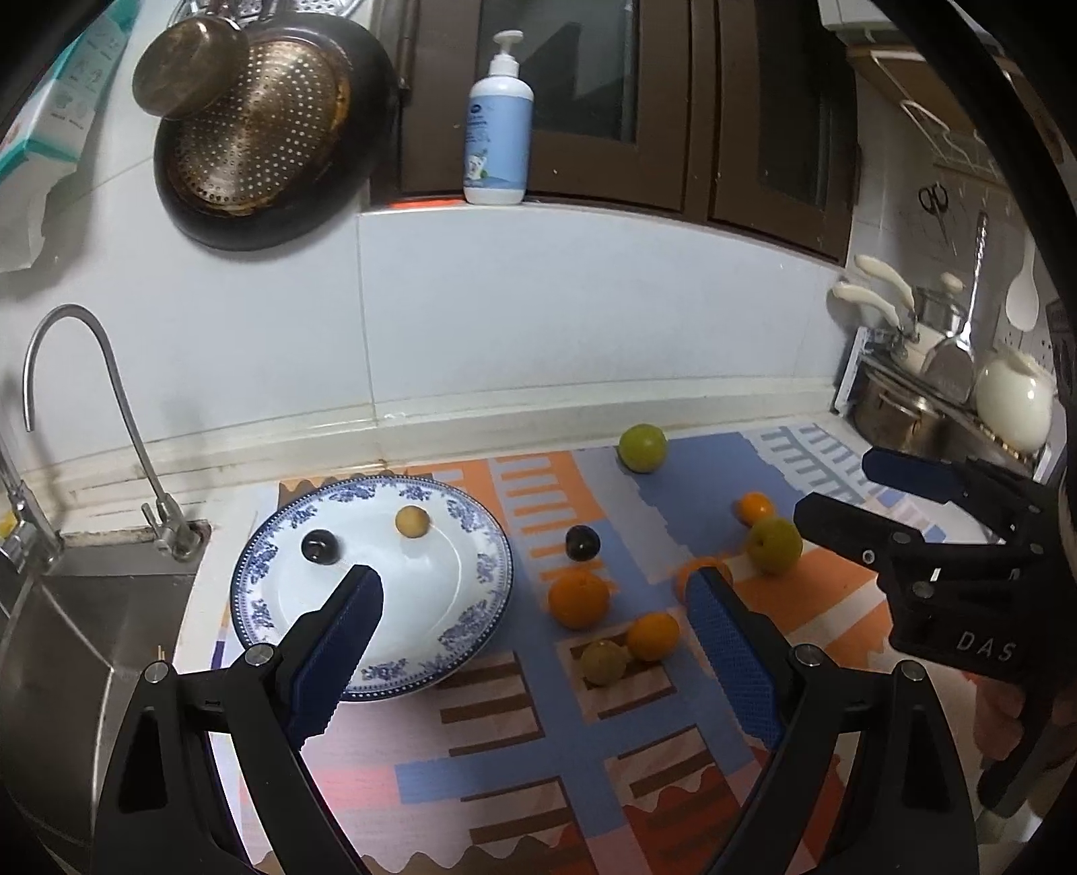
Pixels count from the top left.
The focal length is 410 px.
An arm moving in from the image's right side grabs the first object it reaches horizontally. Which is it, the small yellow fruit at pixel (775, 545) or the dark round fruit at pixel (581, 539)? The small yellow fruit.
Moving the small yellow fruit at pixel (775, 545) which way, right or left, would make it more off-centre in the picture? Right.
